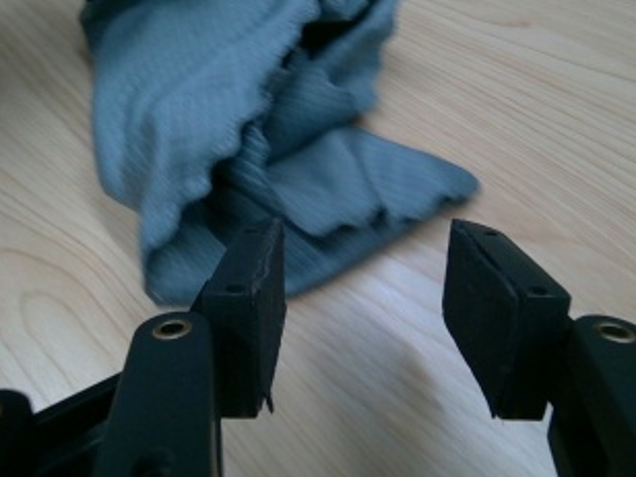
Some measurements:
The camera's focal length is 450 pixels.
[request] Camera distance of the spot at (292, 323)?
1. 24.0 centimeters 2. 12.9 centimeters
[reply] 2. 12.9 centimeters
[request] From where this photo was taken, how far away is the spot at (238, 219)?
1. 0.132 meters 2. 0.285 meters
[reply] 1. 0.132 meters
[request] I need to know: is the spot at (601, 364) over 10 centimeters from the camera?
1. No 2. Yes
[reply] 1. No
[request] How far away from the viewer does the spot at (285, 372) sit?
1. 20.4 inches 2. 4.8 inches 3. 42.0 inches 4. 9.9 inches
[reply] 2. 4.8 inches
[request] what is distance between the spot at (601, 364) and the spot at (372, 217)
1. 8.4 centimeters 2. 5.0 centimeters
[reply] 1. 8.4 centimeters
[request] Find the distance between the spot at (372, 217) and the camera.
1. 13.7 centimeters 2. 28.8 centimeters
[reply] 1. 13.7 centimeters
